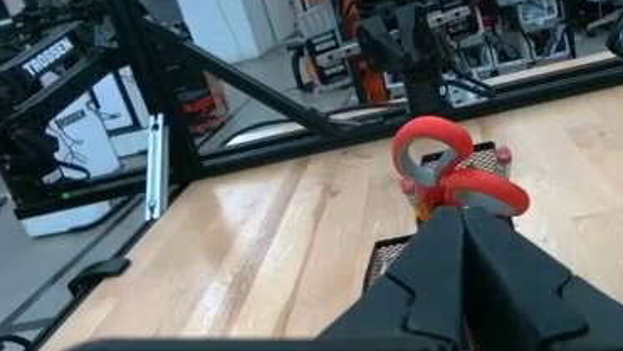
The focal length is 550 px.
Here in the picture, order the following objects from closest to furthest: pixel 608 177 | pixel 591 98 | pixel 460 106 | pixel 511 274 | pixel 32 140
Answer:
1. pixel 511 274
2. pixel 608 177
3. pixel 591 98
4. pixel 460 106
5. pixel 32 140

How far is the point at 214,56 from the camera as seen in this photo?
0.738 metres

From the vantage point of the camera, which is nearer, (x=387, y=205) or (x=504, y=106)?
(x=387, y=205)

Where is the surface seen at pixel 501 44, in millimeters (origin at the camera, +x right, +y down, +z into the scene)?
(797, -551, 2157)

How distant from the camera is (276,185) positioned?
69.2cm

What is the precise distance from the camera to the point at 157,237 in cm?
65.9

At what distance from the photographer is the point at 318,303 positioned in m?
0.434

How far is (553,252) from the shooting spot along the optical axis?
1.268 ft

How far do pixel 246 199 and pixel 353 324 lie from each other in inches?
24.61

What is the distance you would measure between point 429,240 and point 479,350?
0.020m

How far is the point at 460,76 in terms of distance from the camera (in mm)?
736

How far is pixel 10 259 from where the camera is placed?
10.752 ft

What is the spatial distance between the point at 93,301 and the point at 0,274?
291.4 centimetres

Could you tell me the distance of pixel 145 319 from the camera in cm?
49.9

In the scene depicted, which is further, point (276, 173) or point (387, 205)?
point (276, 173)

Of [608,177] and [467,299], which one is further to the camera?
[608,177]

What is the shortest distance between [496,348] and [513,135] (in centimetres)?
57.8

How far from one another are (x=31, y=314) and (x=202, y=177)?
215.1cm

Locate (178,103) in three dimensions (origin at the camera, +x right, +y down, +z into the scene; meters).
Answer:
(-0.176, -0.100, 0.772)

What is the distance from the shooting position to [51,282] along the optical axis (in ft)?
8.271

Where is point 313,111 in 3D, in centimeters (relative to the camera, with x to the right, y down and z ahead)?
(0.5, -8.9, 75.8)

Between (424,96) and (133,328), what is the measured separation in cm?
43.1

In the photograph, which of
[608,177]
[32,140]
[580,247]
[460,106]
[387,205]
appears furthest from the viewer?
[32,140]
